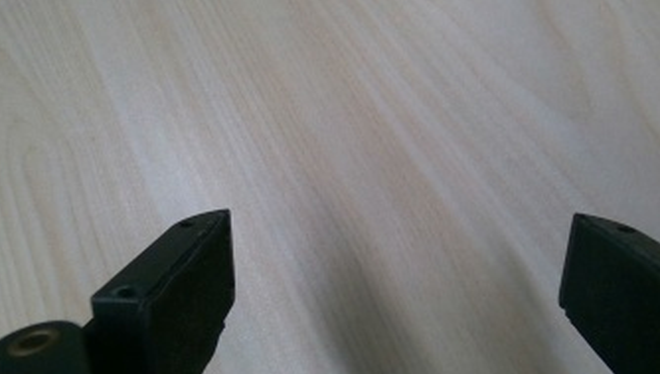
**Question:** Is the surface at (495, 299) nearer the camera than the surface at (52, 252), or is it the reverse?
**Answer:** The surface at (495, 299)

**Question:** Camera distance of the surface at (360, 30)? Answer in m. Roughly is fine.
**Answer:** About 0.15 metres

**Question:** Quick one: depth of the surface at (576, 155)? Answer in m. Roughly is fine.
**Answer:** About 0.12 metres

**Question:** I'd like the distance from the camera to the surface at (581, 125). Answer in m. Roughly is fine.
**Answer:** About 0.13 metres

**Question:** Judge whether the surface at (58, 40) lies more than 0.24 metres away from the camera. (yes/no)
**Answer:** No

